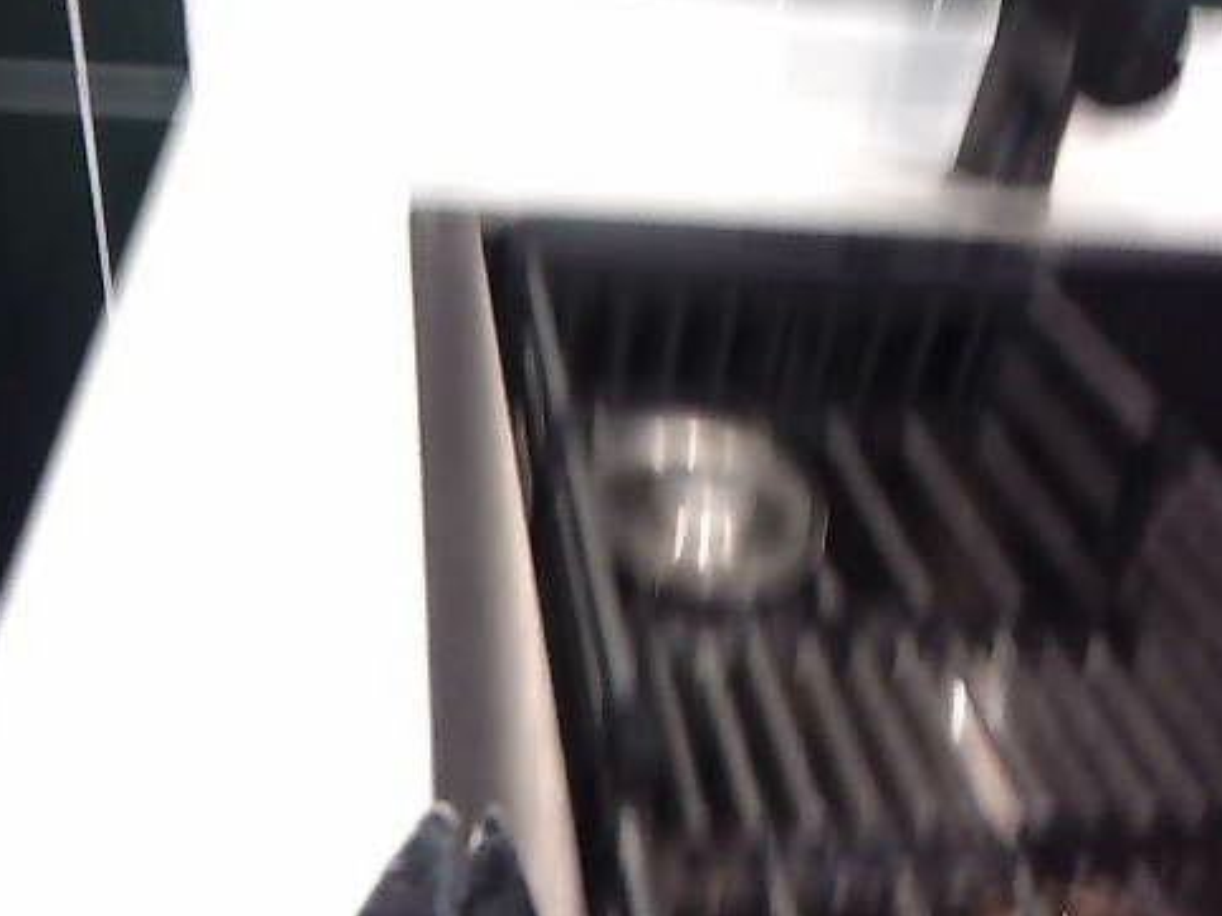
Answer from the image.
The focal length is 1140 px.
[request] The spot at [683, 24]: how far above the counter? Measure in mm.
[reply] 41 millimetres
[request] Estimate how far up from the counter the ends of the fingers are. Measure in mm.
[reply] 91 millimetres
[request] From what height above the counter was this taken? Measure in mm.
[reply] 175 millimetres
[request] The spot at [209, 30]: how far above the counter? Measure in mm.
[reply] 21 millimetres
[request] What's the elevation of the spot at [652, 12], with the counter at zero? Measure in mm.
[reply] 45 millimetres
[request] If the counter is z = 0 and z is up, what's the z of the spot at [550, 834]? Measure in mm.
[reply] 0 millimetres
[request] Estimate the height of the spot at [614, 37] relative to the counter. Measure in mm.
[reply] 33 millimetres
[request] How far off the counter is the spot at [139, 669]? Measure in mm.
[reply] 0 millimetres
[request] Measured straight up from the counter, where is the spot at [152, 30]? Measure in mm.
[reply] 18 millimetres
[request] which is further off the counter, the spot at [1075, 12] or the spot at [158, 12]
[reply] the spot at [1075, 12]
